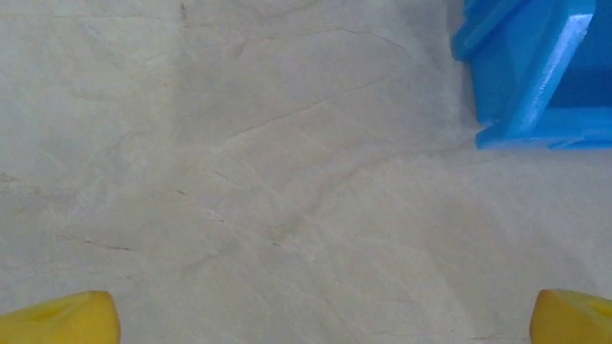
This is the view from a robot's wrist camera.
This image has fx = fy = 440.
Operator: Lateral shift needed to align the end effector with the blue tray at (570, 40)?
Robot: 9.4 centimeters right or so.
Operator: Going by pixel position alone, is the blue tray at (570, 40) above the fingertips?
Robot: Yes.
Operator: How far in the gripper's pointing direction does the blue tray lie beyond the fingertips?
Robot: I'd say 9.8 centimeters.
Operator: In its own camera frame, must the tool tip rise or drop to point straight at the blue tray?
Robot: Looks like up.
